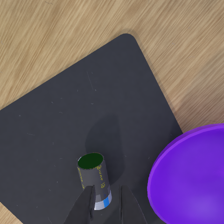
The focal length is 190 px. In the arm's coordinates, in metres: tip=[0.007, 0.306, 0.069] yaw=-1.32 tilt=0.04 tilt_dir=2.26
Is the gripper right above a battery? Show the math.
Battery: at (96, 176)
Going straight down, the gripper lands at: (112, 141)
Offset right in the picture ~ -0.017 m
Offset up in the picture ~ -0.027 m
Picture right, in the arm's axes = (cos(yaw), sin(yaw)) = (cos(-1.32), sin(-1.32)) = (0.248, -0.969)
Picture up, in the arm's axes = (-sin(yaw), cos(yaw)) = (0.969, 0.248)
Move = offset right * picture right + offset up * picture up = -0.017 * (0.248, -0.969) + (-0.027) * (0.969, 0.248) = (-0.030, 0.010) m
Goal = tip + move = (0.007, 0.306) + (-0.030, 0.010) = (-0.023, 0.316) m
Length of the move = sqrt((-0.030)**2 + 0.010**2) = 0.032 m
Lined up (within 0.02 m)? 0.032 >= 0.02, so no
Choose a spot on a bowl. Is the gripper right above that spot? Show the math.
Bowl: at (221, 176)
Going straight down, the gripper lands at: (112, 141)
Offset right in the picture ~ 0.136 m
Offset up in the picture ~ -0.048 m
Picture right, in the arm's axes = (cos(yaw), sin(yaw)) = (cos(-1.32), sin(-1.32)) = (0.248, -0.969)
Picture up, in the arm's axes = (-sin(yaw), cos(yaw)) = (0.969, 0.248)
Move = offset right * picture right + offset up * picture up = 0.136 * (0.248, -0.969) + (-0.048) * (0.969, 0.248) = (-0.013, -0.144) m
Goal = tip + move = (0.007, 0.306) + (-0.013, -0.144) = (-0.006, 0.162) m
Length of the move = sqrt((-0.013)**2 + (-0.144)**2) = 0.145 m
Lined up (within 0.02 m)? 0.145 >= 0.02, so no
